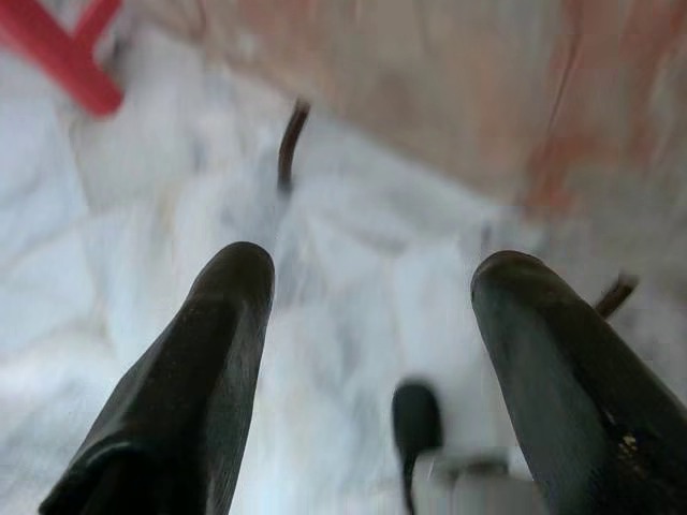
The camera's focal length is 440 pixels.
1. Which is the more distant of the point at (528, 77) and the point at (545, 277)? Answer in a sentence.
Comparing the point at (545, 277) and the point at (528, 77), the more distant object is the point at (528, 77).
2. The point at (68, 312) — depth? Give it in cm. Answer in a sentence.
The distance between the lens and the point at (68, 312) is 70.6 cm.
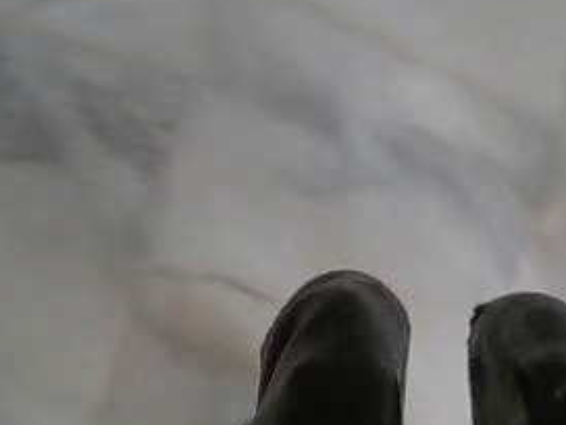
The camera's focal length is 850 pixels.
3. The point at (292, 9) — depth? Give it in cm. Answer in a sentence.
The distance between the lens and the point at (292, 9) is 64.2 cm.
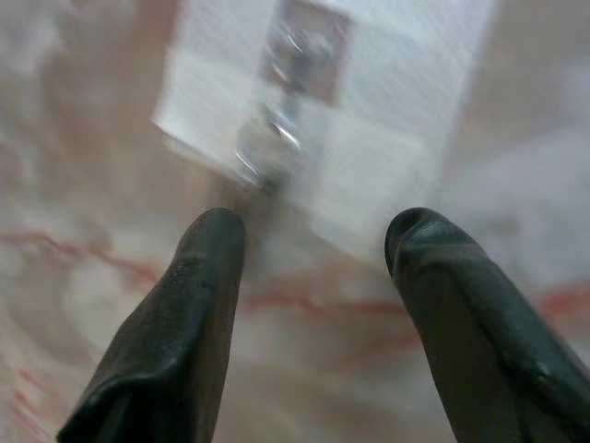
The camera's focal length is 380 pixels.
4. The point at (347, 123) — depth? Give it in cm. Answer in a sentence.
The distance between the lens and the point at (347, 123) is 10.4 cm.
